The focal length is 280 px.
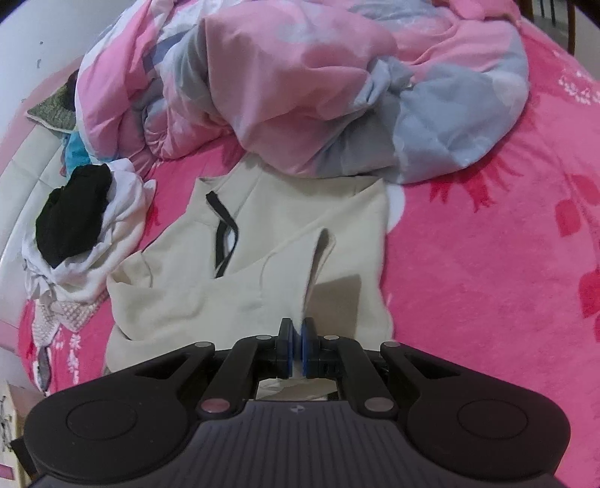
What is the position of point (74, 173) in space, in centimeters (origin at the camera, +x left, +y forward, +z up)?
(52.8, 48.3, 19.2)

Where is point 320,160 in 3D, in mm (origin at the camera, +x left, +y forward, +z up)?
(-27, 300, 106)

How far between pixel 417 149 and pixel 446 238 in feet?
0.33

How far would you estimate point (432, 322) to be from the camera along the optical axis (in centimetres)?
22.6

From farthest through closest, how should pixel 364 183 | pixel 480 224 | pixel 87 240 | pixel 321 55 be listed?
1. pixel 87 240
2. pixel 364 183
3. pixel 480 224
4. pixel 321 55

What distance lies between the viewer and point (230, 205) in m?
0.38

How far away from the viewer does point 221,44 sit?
192mm

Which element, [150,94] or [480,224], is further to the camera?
[150,94]

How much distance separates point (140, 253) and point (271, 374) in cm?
44.7

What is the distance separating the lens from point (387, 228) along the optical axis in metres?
0.29

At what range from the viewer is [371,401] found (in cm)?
5.6

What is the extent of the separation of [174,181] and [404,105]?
478mm

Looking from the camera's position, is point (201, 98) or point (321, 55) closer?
point (321, 55)

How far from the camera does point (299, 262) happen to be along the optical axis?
16.6 centimetres

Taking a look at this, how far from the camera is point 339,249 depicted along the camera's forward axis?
0.942 feet

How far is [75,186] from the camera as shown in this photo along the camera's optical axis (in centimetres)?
46.5

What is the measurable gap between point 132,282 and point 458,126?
54.3cm
